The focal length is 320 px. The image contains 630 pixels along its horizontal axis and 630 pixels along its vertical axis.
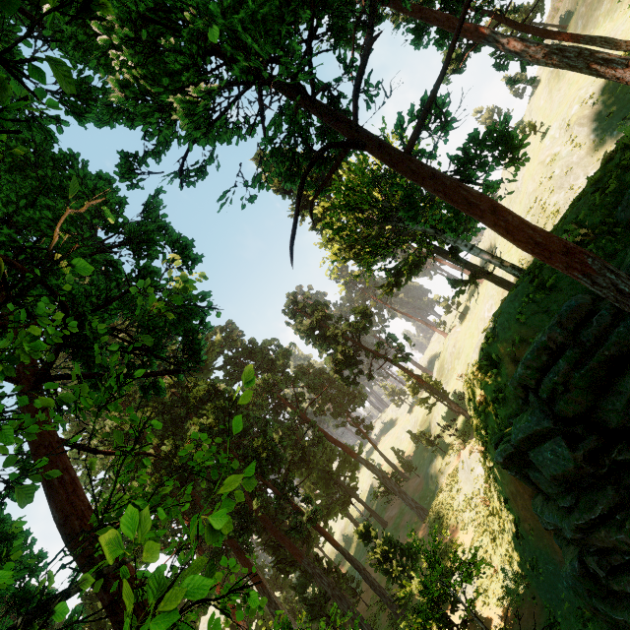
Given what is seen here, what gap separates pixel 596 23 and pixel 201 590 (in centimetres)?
5655

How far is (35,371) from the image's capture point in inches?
378

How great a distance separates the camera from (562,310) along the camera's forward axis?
8719 millimetres

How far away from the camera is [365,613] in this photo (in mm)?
28469

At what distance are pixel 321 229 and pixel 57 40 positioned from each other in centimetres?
3152

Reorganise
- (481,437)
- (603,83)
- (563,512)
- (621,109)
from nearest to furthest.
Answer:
(563,512)
(481,437)
(621,109)
(603,83)

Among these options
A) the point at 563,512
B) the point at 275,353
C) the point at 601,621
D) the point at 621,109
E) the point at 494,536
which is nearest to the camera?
the point at 563,512

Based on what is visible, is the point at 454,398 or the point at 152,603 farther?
the point at 454,398

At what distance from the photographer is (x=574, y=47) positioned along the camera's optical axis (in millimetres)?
12961

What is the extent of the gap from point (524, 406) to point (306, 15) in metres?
12.9

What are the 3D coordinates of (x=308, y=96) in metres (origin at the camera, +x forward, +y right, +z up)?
(9.34, -0.19, 6.46)

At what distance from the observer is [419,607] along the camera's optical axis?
12719 millimetres

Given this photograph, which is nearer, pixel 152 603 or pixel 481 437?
pixel 152 603

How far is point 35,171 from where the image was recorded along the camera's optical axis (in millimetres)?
12336

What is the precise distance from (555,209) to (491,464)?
24407 mm

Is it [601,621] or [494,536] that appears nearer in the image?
[601,621]

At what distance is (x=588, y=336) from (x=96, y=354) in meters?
10.7

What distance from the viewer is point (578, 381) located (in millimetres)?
8133

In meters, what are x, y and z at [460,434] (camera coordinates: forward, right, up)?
(34.62, 15.96, -13.15)

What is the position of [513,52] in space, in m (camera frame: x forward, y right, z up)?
(14.37, 9.05, 11.97)

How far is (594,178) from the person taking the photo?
34.2ft

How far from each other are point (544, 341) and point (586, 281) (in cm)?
251

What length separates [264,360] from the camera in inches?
1791
